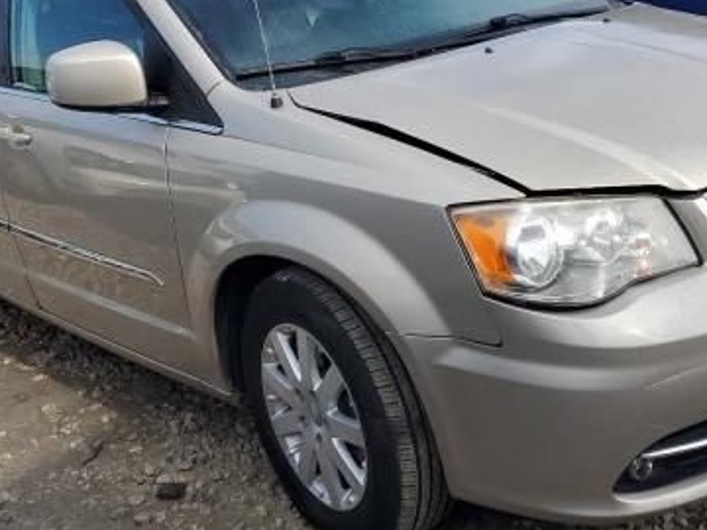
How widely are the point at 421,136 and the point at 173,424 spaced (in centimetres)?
170

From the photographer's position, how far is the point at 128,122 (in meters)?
2.82

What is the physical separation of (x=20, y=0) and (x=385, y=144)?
1775 mm

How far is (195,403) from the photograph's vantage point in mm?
3578

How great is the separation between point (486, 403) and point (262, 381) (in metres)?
0.77

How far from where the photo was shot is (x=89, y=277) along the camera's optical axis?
319 centimetres

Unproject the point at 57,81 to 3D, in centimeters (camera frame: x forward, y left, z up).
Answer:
(264, 79, 49)

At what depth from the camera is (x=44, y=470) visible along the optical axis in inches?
131

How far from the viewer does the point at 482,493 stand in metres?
2.21

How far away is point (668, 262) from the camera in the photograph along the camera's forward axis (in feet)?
6.73

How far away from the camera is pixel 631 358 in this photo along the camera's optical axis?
196 centimetres

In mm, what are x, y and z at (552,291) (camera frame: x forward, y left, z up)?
(2016, -406, -53)

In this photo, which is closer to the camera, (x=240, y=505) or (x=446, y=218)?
(x=446, y=218)

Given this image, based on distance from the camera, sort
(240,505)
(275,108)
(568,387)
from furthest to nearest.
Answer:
(240,505) > (275,108) > (568,387)

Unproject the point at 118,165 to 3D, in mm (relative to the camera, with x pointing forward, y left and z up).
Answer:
(2854, 676, 287)

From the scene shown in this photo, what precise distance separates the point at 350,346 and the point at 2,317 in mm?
2997

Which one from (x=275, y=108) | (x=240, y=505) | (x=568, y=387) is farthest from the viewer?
(x=240, y=505)

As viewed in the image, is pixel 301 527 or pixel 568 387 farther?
pixel 301 527

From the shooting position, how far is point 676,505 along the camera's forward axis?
6.86ft

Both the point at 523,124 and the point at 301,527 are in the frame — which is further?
the point at 301,527

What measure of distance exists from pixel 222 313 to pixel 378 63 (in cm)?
80

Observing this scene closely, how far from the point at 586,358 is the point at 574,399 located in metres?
0.09

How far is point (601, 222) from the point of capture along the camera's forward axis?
2039mm
